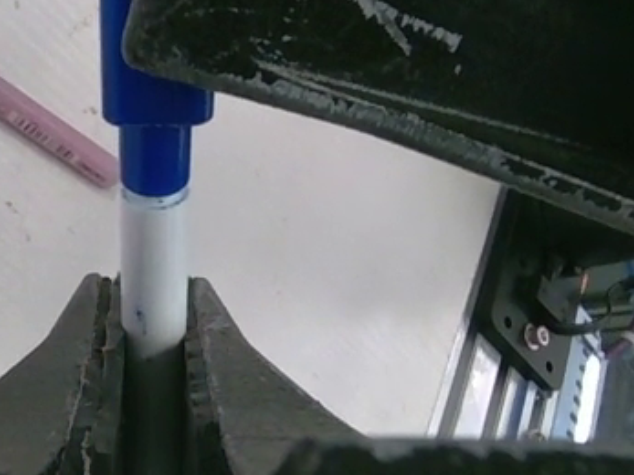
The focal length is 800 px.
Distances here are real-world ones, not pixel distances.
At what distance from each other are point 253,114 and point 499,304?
17.5cm

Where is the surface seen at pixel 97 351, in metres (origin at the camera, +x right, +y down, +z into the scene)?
(-0.029, 0.015, 0.102)

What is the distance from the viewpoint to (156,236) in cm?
10.0

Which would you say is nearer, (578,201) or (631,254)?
(578,201)

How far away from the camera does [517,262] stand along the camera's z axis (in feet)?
1.507

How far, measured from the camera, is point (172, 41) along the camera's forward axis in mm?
81

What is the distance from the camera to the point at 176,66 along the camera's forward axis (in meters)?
0.083

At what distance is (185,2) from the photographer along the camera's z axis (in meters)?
0.079

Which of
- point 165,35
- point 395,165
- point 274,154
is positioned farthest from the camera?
point 395,165

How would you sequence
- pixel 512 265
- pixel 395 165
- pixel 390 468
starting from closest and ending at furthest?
1. pixel 390 468
2. pixel 395 165
3. pixel 512 265

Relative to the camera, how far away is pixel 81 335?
4.20 inches

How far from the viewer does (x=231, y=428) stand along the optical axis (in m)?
0.080

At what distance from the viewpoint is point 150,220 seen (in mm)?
98

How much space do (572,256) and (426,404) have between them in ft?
0.488

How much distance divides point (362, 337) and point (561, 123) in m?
0.273

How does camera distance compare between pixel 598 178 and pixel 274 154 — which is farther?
pixel 274 154

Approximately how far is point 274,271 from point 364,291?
2.15 inches

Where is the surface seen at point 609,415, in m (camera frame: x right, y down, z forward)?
(0.167, 0.103, 0.509)

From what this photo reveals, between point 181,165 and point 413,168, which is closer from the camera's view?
point 181,165

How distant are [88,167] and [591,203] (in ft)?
0.675

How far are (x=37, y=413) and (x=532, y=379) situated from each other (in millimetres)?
408

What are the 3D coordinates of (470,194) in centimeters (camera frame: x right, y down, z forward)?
(8.0, -2.4, 45.2)

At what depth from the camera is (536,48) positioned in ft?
0.313
